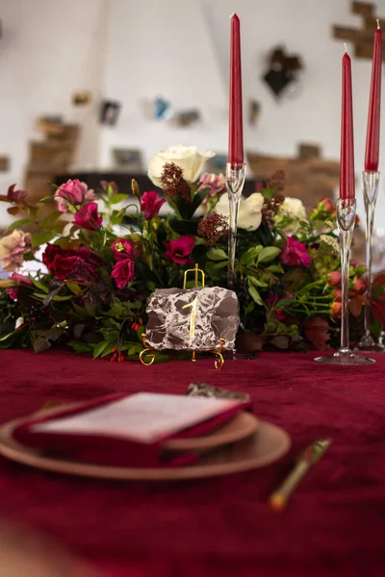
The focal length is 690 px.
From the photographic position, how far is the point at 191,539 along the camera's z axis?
1.03 feet

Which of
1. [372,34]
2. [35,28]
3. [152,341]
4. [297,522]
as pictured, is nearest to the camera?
[297,522]

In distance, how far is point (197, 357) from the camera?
3.18ft

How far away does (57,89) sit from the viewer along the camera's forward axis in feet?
13.7

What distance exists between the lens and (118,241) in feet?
3.15

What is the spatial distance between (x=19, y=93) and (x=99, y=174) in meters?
0.70

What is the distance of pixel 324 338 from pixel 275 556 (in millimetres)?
815

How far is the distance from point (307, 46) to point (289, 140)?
644mm

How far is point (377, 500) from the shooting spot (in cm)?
37

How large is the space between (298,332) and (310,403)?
0.45 meters

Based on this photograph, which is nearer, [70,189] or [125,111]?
[70,189]

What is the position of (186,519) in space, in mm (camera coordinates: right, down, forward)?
(-3, 113, 337)

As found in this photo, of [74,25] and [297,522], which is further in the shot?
[74,25]

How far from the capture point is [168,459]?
0.40 meters

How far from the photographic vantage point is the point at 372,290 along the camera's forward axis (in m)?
1.12

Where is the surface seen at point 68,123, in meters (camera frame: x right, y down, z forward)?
(-0.76, -1.01, 4.21)

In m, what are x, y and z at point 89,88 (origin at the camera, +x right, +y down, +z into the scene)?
(-0.63, -1.22, 4.21)

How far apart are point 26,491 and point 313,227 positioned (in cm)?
91

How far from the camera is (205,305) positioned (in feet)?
2.87

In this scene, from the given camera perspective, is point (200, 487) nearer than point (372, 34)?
Yes

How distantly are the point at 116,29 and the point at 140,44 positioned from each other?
0.17 m

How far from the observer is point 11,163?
4.10 meters

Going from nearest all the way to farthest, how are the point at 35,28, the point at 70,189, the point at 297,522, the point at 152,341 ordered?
1. the point at 297,522
2. the point at 152,341
3. the point at 70,189
4. the point at 35,28
